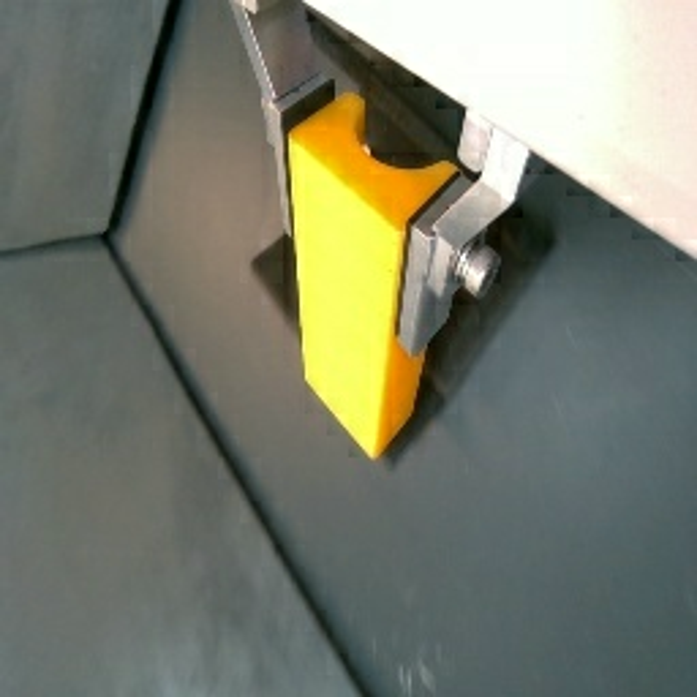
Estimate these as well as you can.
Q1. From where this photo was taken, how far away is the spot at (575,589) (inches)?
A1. ~8.0 inches

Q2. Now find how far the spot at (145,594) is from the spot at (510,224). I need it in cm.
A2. ~28.8 centimeters

